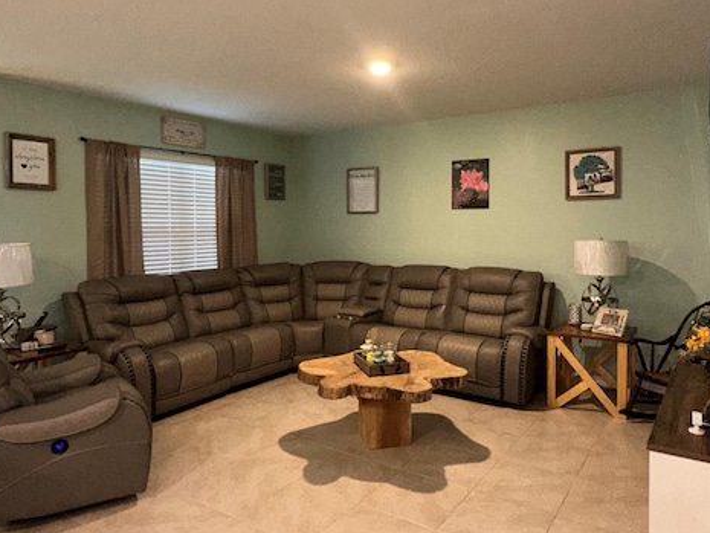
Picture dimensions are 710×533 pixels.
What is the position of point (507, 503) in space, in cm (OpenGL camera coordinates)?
(77, -118, -259)

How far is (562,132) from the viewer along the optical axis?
4386 millimetres

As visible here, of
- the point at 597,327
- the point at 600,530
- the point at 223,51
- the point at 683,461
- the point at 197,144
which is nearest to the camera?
the point at 683,461

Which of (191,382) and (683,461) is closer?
(683,461)

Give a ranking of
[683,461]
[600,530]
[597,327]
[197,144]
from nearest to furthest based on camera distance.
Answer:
[683,461] → [600,530] → [597,327] → [197,144]

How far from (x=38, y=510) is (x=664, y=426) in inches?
111

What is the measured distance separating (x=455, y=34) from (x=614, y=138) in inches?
84.9

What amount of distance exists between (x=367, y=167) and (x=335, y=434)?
308 cm

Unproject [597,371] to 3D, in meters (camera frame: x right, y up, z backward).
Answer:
(1.96, -0.84, -4.08)

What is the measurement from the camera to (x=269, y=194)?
5853mm

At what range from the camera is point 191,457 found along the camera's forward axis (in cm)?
319

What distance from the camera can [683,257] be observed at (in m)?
3.97

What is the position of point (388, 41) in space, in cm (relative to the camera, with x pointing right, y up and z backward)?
(20, 130, -288)

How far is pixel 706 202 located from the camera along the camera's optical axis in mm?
3858

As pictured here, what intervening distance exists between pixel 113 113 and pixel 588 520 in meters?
4.48

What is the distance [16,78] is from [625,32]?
4.08 meters

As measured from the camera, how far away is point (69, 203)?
162 inches

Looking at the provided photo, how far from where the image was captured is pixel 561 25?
103 inches

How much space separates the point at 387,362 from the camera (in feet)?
10.4

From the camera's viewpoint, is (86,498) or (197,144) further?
(197,144)

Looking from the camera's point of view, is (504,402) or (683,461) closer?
(683,461)

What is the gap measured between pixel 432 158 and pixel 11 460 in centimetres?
411

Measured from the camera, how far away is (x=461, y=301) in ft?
15.1
